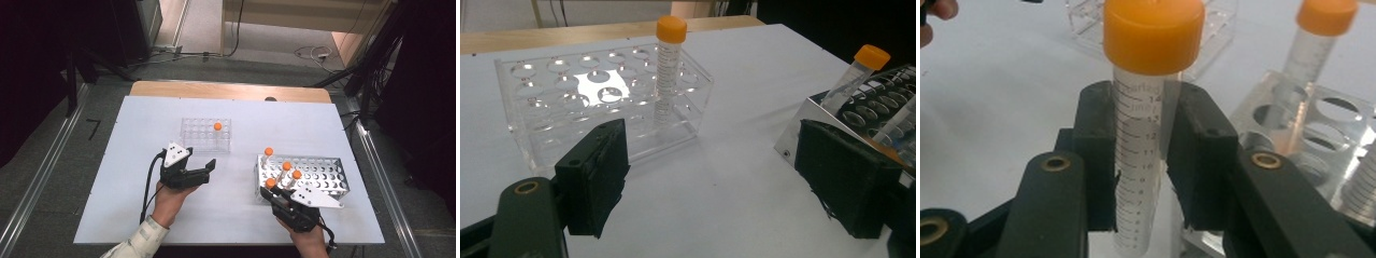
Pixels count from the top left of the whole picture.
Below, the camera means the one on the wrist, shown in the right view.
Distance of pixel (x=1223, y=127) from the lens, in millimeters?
81 mm.
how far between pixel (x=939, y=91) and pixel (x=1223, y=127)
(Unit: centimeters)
32.3 cm.
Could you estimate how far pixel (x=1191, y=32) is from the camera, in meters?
0.064 m.
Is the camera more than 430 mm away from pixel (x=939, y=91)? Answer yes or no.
No.
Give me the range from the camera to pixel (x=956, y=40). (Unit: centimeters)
38.0 cm.
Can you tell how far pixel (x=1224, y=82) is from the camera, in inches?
12.3 in.
